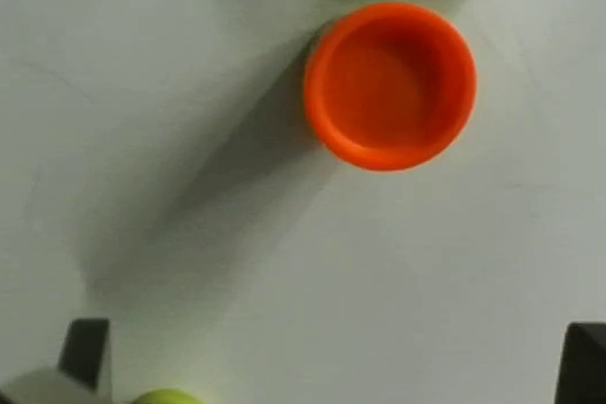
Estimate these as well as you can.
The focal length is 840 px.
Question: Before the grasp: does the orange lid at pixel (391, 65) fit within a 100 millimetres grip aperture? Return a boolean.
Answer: true

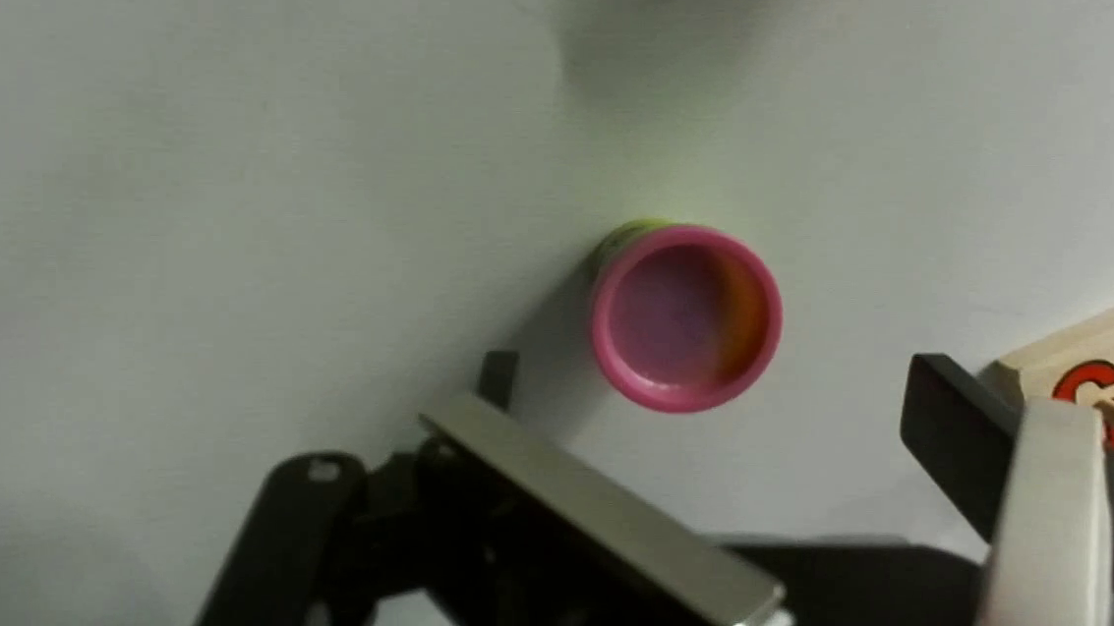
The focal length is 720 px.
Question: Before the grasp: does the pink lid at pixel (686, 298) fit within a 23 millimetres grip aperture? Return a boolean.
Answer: false

